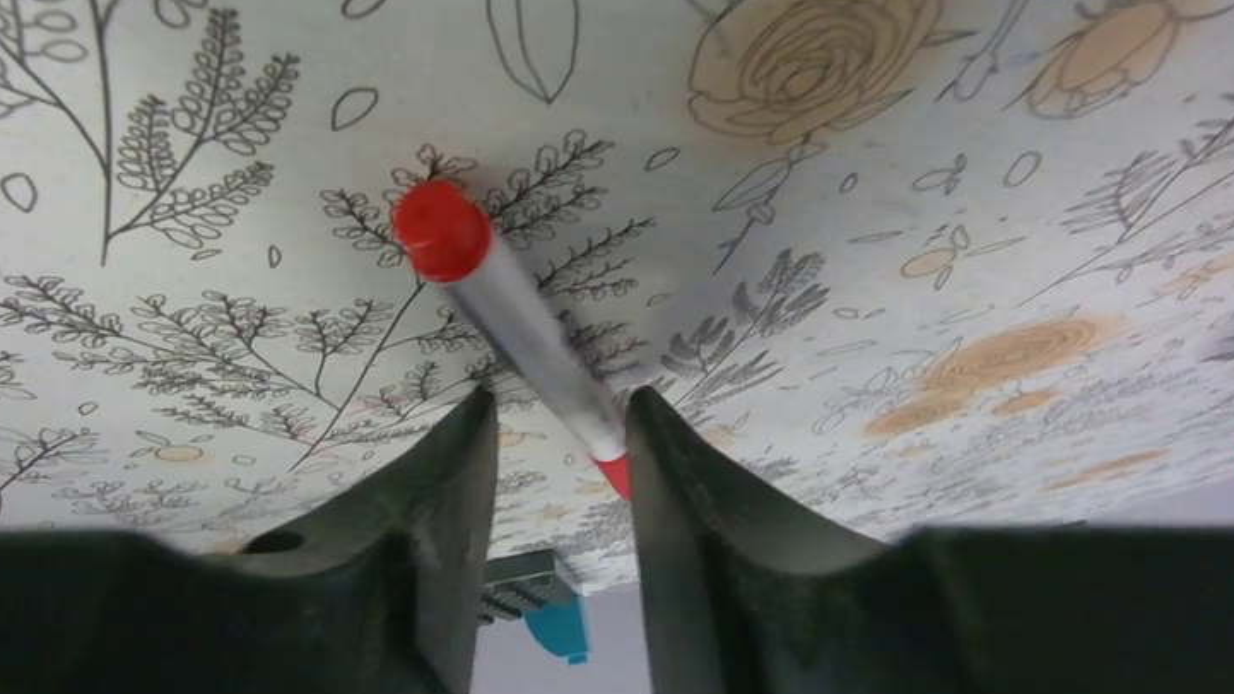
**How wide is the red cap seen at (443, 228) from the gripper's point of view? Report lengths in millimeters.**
My estimate is 13 mm.

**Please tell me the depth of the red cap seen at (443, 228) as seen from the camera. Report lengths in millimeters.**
It's roughly 88 mm from the lens.

